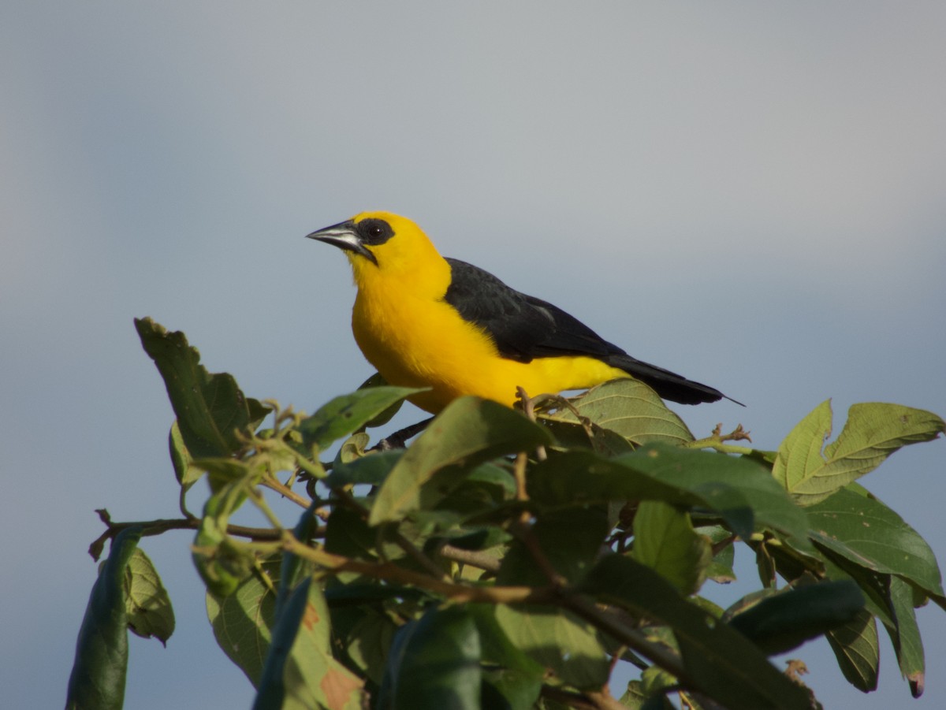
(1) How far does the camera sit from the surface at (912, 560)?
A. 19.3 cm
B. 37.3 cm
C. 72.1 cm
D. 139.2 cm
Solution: C
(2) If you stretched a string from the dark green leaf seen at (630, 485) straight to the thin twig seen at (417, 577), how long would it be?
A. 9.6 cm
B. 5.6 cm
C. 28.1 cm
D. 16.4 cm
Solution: A
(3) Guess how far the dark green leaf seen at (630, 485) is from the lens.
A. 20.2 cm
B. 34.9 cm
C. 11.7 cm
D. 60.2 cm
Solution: D
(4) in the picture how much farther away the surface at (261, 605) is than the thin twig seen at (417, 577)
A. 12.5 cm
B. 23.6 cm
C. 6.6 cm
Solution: A
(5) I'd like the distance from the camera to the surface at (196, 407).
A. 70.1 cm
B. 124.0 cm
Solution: A
